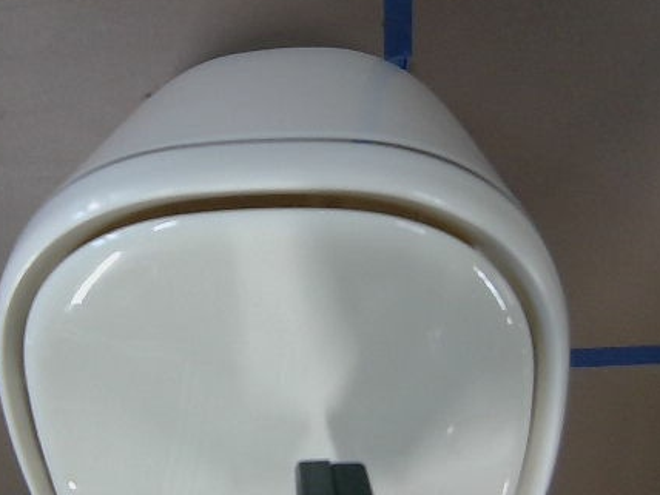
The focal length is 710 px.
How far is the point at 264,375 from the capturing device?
0.15 metres

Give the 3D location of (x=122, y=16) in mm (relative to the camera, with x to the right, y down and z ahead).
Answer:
(-74, -82, 249)

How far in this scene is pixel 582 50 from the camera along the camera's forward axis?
0.26 metres

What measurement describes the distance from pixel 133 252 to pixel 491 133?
172mm

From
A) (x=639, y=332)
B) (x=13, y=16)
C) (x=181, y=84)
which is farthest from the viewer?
(x=639, y=332)

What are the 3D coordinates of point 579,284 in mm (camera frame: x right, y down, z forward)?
(103, 15, 302)

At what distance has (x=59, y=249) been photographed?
0.14 metres

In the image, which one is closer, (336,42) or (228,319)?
(228,319)

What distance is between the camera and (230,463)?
0.540 feet

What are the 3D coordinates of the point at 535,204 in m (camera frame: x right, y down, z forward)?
(0.080, -0.017, 0.285)

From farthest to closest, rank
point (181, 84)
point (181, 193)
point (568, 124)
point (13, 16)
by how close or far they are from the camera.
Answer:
point (568, 124) > point (13, 16) > point (181, 84) > point (181, 193)

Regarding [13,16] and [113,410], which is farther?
[13,16]

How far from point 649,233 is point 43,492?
0.788 feet

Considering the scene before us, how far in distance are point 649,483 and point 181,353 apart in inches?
11.46

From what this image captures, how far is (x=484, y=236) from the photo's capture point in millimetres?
142

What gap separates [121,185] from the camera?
0.14 metres

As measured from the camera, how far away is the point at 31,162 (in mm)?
275

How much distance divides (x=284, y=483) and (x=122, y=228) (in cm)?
7.3

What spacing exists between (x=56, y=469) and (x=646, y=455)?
0.28 m

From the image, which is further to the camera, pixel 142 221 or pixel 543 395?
pixel 543 395

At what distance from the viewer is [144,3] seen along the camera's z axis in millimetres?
247

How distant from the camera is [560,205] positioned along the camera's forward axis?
0.29m

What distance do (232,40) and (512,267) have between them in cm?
15.2
